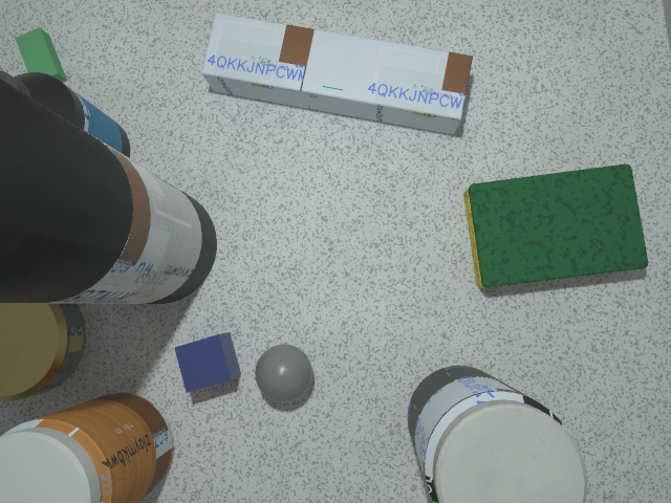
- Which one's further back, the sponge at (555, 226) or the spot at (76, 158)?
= sponge at (555, 226)
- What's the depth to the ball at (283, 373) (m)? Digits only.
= 0.378
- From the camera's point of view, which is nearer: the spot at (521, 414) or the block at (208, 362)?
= spot at (521, 414)
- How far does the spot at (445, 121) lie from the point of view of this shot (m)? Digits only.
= 0.402
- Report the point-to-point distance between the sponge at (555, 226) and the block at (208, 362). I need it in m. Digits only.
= 0.254
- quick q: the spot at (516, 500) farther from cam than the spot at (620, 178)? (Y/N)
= N
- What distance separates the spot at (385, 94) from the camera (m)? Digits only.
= 0.396
